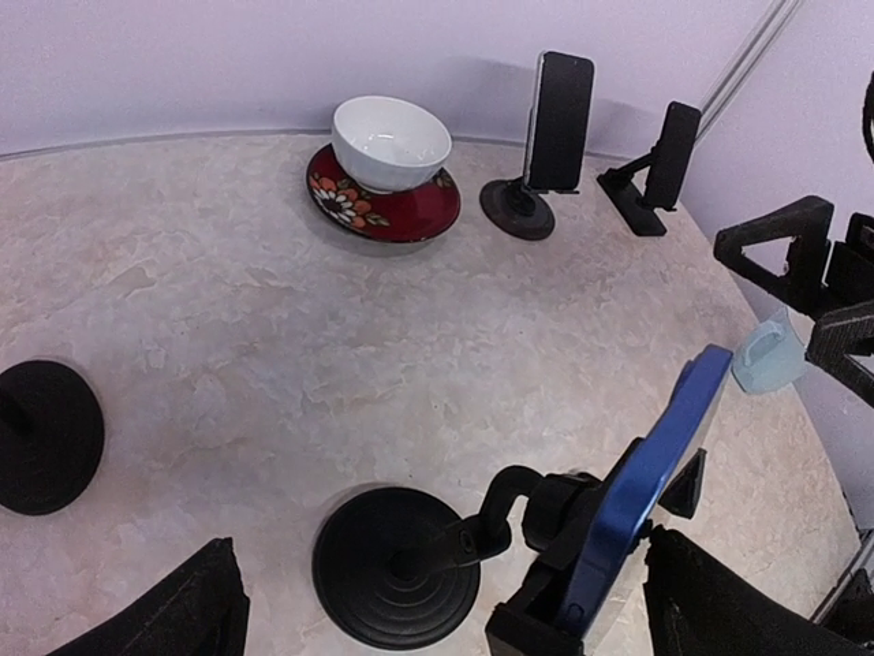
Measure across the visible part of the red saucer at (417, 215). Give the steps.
Real span ≈ 15.3 cm
Opposite edges: (307, 183), (458, 214)
Span in the image = √((458 − 307)² + (214 − 183)²) = 154 px
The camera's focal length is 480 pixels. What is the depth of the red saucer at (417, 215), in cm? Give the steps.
Depth = focal length × real span ÷ span in the image = 480 × 15.3 ÷ 154 = 47.7 cm
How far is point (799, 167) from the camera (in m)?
0.576
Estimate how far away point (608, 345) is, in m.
0.474
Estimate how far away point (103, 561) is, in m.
0.231
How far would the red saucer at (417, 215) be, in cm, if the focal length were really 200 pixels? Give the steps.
Depth = focal length × real span ÷ span in the image = 200 × 15.3 ÷ 154 = 19.9 cm
